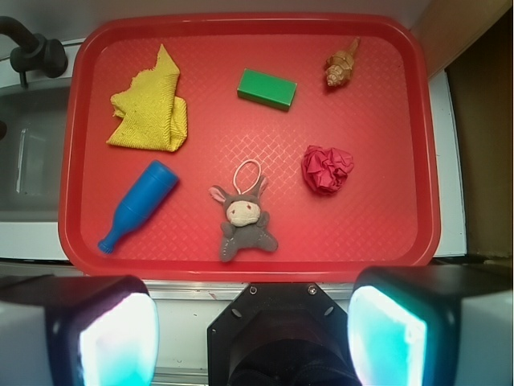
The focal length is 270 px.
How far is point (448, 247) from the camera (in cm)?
30.0
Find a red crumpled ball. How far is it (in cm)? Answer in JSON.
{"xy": [327, 167], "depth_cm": 28.1}
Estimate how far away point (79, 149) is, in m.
0.32
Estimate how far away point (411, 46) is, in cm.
30.5
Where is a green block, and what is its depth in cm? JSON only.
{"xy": [267, 88], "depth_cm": 31.1}
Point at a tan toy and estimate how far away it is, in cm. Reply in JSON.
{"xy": [341, 65], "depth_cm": 30.4}
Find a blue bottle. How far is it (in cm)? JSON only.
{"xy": [140, 203], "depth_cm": 28.7}
